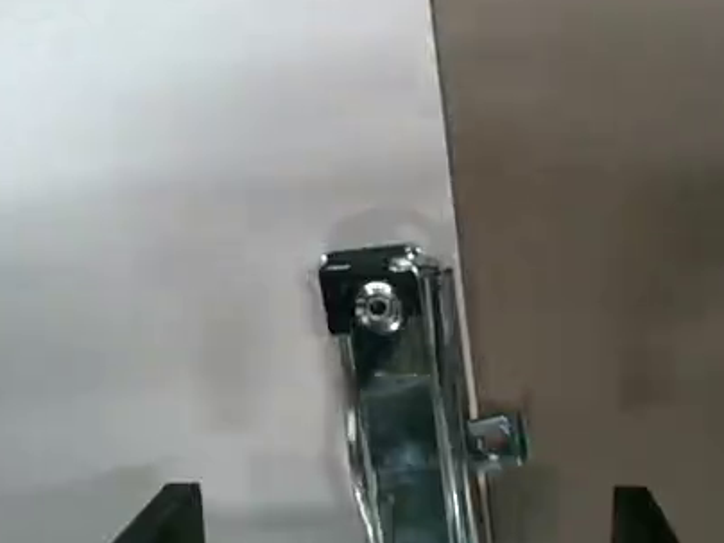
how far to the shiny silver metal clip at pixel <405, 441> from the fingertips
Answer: 13 millimetres
